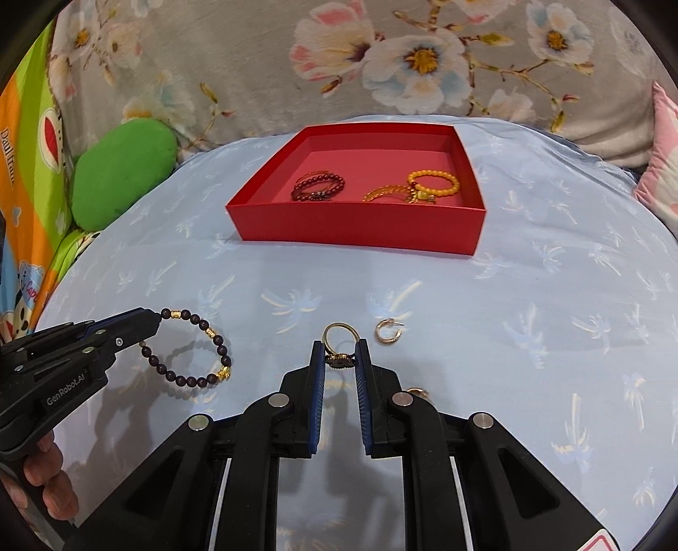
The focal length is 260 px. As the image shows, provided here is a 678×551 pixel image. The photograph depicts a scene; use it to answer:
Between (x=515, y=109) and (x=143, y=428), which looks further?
(x=515, y=109)

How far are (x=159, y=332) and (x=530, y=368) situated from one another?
0.309 metres

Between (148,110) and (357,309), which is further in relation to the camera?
(148,110)

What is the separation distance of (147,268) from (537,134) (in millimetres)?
722

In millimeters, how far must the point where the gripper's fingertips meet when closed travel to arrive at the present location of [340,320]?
59

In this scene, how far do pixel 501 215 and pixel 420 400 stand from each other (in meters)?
0.252

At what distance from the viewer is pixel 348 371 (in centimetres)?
16.2

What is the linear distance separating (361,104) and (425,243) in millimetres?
438

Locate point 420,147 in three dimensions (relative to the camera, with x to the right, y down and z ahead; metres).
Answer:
(0.125, -0.215, 0.359)

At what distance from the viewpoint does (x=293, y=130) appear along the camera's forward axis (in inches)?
21.30

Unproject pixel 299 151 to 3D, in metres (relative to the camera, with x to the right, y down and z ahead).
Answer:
(-0.064, -0.208, 0.370)

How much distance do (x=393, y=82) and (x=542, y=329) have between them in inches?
20.35

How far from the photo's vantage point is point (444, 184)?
0.291 m

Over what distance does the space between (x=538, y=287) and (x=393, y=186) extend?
0.190 m

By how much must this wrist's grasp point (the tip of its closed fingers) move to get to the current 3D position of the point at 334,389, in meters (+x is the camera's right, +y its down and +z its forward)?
(-0.005, 0.029, 0.026)

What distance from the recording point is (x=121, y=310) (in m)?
0.232

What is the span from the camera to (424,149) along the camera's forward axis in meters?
0.358

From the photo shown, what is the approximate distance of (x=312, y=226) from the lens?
0.232 meters

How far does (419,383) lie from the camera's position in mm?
149

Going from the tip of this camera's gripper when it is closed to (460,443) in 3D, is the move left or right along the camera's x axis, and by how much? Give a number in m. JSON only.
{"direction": "right", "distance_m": 0.035}

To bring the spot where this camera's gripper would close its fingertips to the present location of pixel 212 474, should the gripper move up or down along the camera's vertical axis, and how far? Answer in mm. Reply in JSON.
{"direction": "down", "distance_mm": 16}

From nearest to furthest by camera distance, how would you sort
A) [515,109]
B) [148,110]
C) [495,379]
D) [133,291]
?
[495,379] < [133,291] < [515,109] < [148,110]

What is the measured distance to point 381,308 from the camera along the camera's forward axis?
0.189m

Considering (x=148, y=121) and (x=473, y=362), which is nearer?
(x=473, y=362)

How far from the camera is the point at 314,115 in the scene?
502mm

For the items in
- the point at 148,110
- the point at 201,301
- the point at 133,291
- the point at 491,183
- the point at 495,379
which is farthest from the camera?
the point at 148,110

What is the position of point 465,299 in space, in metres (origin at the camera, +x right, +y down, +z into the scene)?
(0.094, 0.011, 0.182)
